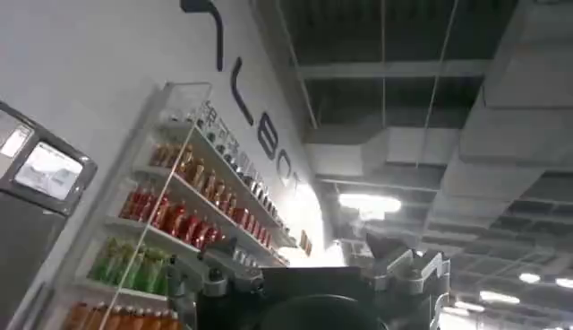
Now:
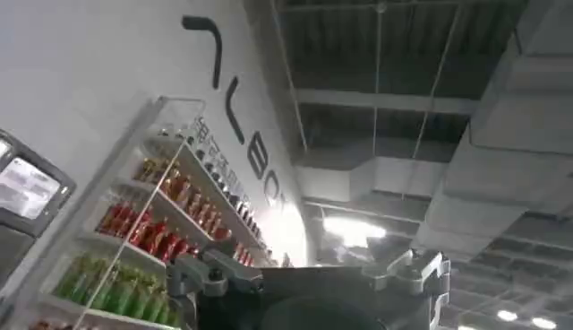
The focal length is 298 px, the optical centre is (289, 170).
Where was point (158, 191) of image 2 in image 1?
[173, 175]
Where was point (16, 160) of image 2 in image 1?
[40, 144]
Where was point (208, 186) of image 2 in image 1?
[221, 168]
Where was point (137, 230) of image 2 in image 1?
[158, 214]
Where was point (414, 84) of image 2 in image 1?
[422, 49]
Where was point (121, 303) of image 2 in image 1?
[150, 282]
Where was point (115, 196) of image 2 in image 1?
[133, 183]
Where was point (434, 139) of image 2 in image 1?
[446, 105]
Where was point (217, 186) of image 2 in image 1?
[230, 167]
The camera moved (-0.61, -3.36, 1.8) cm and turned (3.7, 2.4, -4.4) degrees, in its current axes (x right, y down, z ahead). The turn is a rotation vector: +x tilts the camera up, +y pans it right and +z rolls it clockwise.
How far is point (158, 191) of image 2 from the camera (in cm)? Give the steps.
Match in image 1: (173, 175)
Lens distortion: small
Corrected for the turn = (173, 175) rotated by (-3.7, -2.4, 4.4) degrees = (157, 185)
Shift in y = 185 - 191 = -6 px, too small to triangulate
Depth by eye ≈ 159.4 cm
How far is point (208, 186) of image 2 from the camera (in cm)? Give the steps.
Match in image 1: (221, 168)
Lens distortion: small
Corrected for the turn = (221, 168) rotated by (-3.7, -2.4, 4.4) degrees = (207, 182)
Shift in y = 182 - 186 = -4 px, too small to triangulate
Depth by eye ≈ 217.5 cm
